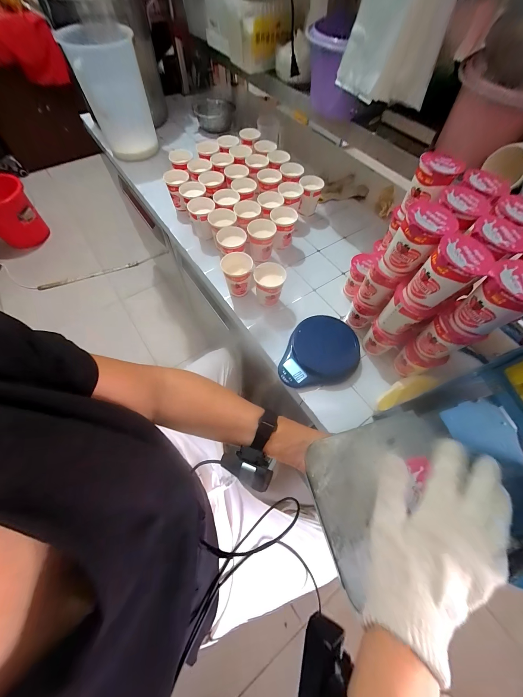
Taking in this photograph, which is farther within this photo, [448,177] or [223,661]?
[223,661]

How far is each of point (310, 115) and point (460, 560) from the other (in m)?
0.917

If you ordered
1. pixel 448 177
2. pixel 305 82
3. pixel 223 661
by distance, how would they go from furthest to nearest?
pixel 223 661 > pixel 305 82 > pixel 448 177

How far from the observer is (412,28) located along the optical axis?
36.9cm

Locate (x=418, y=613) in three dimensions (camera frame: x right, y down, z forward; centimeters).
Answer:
(11.9, 20.0, 18.5)

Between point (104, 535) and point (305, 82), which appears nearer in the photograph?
point (104, 535)

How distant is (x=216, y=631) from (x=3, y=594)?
445 mm

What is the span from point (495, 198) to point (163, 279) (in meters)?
1.660

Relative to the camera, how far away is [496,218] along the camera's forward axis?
345 millimetres

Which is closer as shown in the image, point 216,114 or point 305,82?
point 305,82

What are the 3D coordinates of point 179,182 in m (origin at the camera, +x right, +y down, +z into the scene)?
(-0.222, -0.454, 0.667)

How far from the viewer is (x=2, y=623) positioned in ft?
0.402

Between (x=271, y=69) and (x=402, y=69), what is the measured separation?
1.445 ft

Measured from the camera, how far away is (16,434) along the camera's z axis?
15.3cm

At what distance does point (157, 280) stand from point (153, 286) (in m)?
0.101

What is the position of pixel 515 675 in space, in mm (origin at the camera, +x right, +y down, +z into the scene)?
(910, 1170, 876)

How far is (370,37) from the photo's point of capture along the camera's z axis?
0.416 m

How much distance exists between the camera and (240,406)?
0.359 meters

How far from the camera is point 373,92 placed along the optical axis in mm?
430

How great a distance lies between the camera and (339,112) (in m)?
0.585

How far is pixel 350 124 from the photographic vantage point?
0.599 meters

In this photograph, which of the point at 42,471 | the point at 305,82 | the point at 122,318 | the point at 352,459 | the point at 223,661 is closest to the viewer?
the point at 42,471

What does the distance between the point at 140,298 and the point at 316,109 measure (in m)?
1.341
